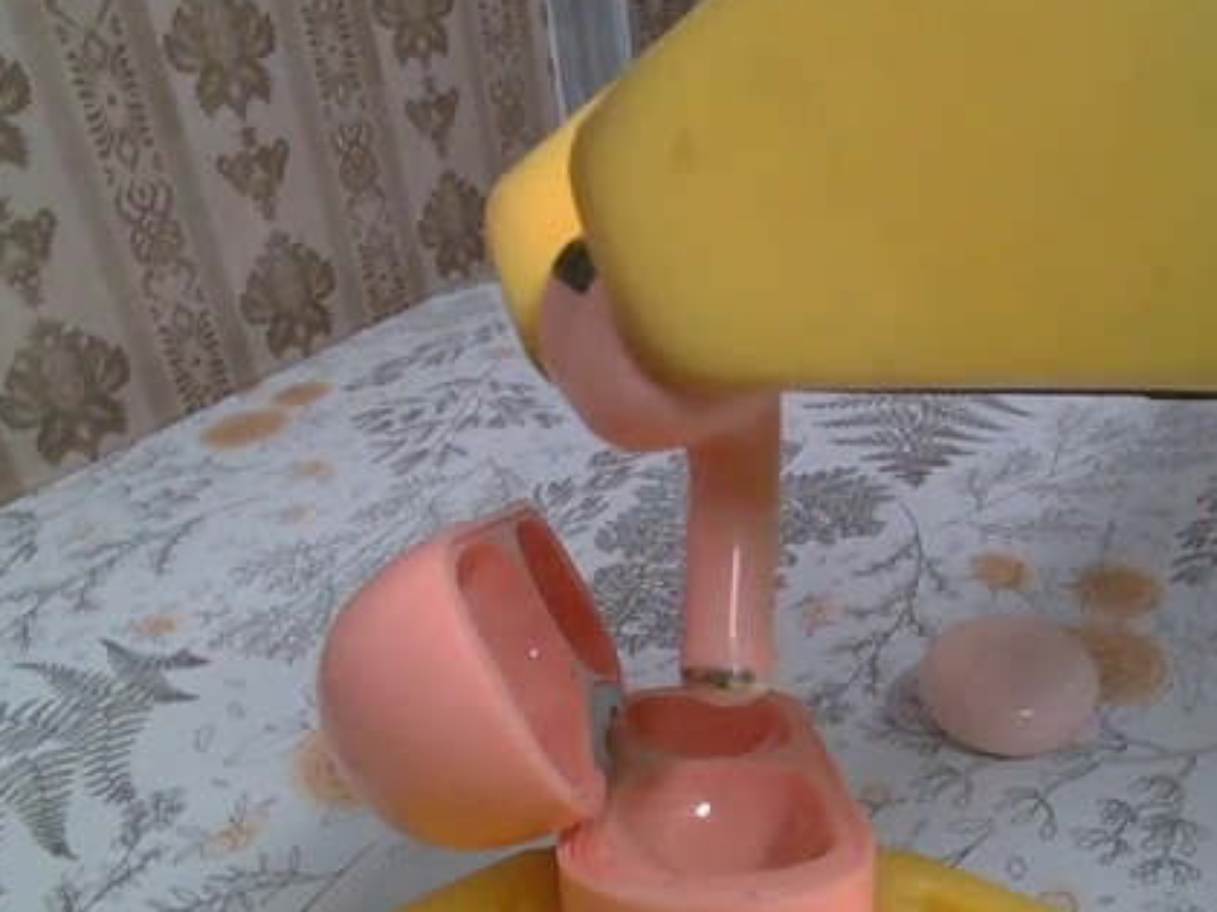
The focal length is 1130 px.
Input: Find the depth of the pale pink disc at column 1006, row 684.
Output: 31.1cm
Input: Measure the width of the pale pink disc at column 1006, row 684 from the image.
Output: 4.9cm
